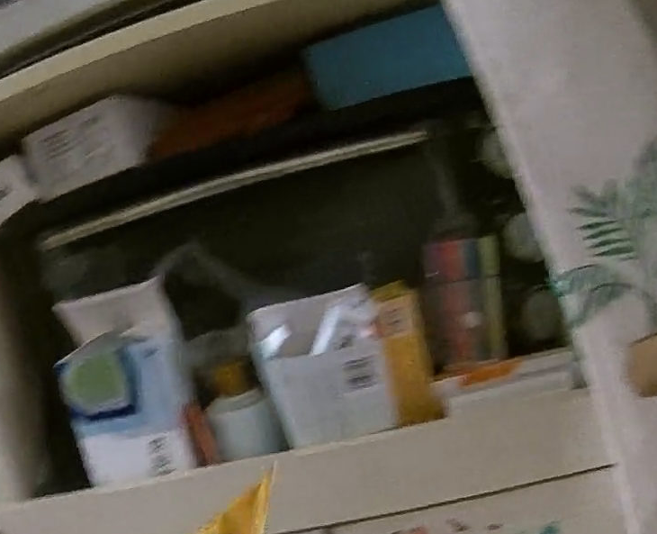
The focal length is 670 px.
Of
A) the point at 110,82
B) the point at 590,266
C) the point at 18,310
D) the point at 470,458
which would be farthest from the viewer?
the point at 18,310

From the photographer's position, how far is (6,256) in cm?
55.5

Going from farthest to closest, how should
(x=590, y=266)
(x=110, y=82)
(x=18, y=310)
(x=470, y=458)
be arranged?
1. (x=18, y=310)
2. (x=110, y=82)
3. (x=470, y=458)
4. (x=590, y=266)

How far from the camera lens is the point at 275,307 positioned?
0.434 m

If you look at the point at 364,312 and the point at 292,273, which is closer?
the point at 364,312

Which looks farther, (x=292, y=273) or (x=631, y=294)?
(x=292, y=273)

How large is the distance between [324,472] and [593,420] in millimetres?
197

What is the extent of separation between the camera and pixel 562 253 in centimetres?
39.4

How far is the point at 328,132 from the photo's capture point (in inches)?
20.12

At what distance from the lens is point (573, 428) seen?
44.4cm

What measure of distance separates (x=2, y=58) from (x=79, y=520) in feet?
1.230

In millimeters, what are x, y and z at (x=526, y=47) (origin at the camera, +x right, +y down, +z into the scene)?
(120, -135, 379)

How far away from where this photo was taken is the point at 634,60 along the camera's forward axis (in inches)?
15.16

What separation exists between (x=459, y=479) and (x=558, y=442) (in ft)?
0.251

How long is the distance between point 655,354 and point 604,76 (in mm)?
181

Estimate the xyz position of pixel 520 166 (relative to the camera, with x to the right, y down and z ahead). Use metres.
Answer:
(0.114, -0.063, 0.388)

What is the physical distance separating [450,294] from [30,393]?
0.372m

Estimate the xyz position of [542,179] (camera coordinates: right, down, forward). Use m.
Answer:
(0.128, -0.056, 0.389)

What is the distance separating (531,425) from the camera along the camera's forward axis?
1.464ft

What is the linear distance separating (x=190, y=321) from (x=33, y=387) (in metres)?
0.163

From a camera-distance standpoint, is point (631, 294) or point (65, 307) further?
point (65, 307)

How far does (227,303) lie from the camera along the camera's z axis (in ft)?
1.793

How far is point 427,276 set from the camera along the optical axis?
0.515 meters
